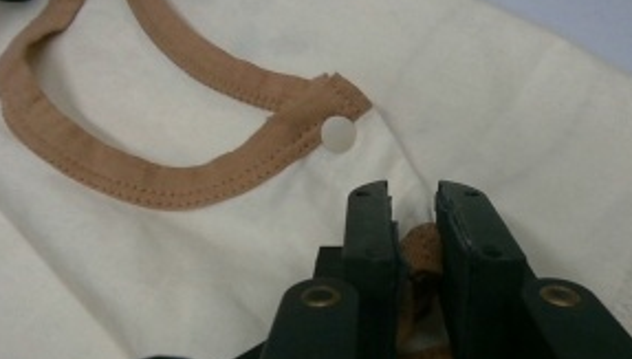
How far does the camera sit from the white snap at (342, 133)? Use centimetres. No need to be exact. approx. 12 cm
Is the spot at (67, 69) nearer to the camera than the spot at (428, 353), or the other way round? the spot at (428, 353)
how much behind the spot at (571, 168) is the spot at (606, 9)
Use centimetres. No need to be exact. approx. 2 cm
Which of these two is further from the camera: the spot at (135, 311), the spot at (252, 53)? the spot at (252, 53)
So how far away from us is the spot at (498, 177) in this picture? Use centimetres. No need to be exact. approx. 12 cm
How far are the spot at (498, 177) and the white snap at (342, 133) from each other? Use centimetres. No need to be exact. approx. 4 cm
